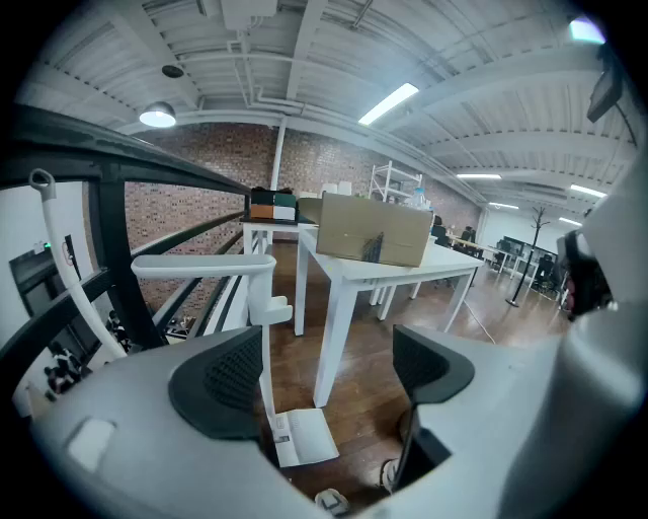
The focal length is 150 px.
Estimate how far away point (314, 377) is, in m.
0.722
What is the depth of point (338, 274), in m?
0.321
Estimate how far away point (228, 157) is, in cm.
229.9
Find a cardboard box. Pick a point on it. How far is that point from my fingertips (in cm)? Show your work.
Where the fingertips would meet: at (336, 327), depth ~ 11.0 cm
Cardboard box: at (373, 231), depth ~ 30.7 cm
Ahead = object depth - fingertip depth = 30.7 - 11.0 = 19.7 cm
Right of the fingertips ~ 9.0 cm
Down from the fingertips ~ -10.7 cm
Total distance = sqrt(ahead**2 + right**2 + down**2) = sqrt(19.7**2 + 9.0**2 + (-10.7)**2) = 24.2 cm
